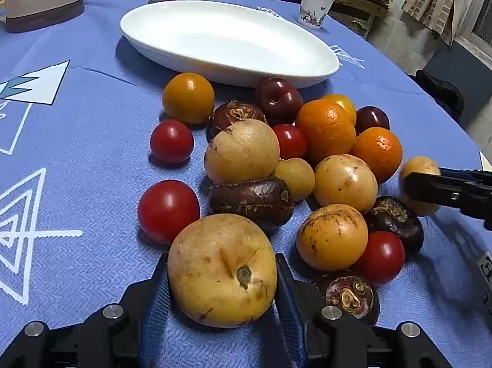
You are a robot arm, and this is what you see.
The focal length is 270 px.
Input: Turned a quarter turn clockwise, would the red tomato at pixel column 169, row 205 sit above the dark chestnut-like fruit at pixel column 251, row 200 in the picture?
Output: Yes
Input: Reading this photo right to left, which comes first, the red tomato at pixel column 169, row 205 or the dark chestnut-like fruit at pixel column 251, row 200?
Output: The dark chestnut-like fruit
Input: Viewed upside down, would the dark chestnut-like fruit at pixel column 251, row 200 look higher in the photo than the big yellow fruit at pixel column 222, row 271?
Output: No
